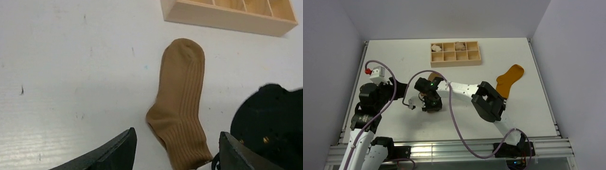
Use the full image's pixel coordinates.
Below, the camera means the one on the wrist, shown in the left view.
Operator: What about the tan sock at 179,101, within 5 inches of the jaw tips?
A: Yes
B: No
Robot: B
